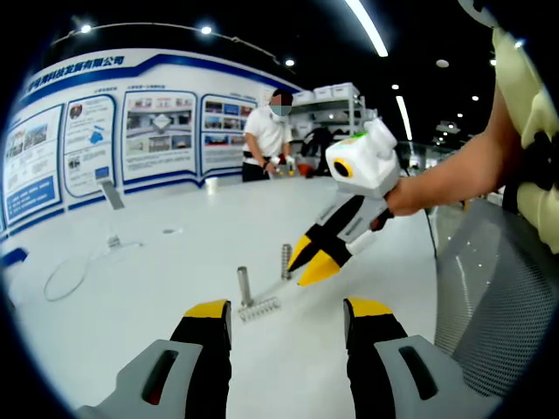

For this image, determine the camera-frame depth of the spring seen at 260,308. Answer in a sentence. Looking through the camera, the spring seen at 260,308 is about 0.210 m away.
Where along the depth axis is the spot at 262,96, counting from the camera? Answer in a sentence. The spot at 262,96 has a depth from the camera of 2.582 m.
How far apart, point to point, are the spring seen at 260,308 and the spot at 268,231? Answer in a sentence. Going straight from the spring seen at 260,308 to the spot at 268,231 covers 0.257 m.
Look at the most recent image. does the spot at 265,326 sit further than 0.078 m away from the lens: yep
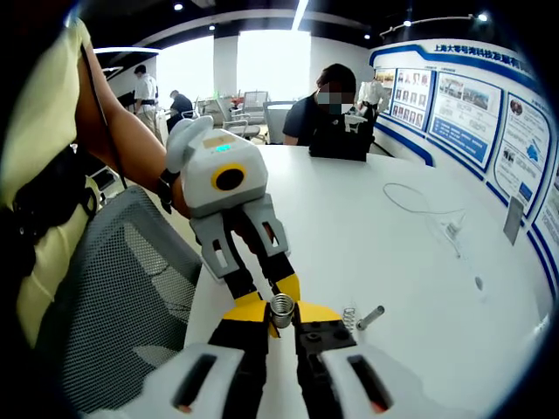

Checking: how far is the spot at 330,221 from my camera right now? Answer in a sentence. From where the picture was taken, the spot at 330,221 is about 0.371 m away.
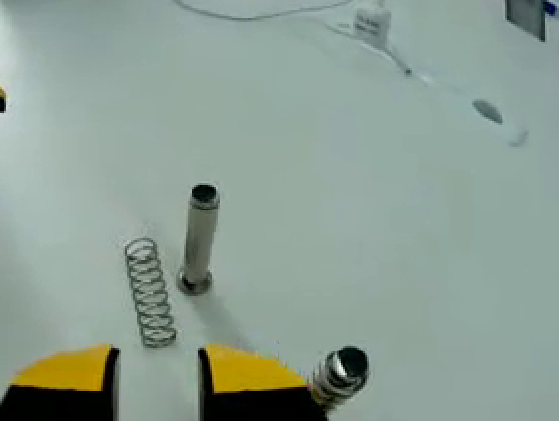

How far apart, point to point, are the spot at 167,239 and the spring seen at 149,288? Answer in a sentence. The spot at 167,239 and the spring seen at 149,288 are 0.032 m apart.
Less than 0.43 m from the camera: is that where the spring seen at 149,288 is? yep
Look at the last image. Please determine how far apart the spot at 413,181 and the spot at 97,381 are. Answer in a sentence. Taking depth into account, the spot at 413,181 and the spot at 97,381 are 0.248 m apart.
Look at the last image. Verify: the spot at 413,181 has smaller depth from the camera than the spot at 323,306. nope
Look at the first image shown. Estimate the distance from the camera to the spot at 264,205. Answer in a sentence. From where the picture was taken, the spot at 264,205 is about 0.706 m away.
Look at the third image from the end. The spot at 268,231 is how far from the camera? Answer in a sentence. Relative to the camera, the spot at 268,231 sits at a depth of 0.456 m.
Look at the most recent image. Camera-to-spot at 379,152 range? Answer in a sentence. From the lens, the spot at 379,152 is about 0.302 m away.
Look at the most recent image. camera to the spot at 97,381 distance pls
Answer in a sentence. The distance from the camera to the spot at 97,381 is 0.087 m.
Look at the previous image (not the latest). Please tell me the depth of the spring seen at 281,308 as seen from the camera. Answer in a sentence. The estimated depth of the spring seen at 281,308 from the camera is 0.113 m.
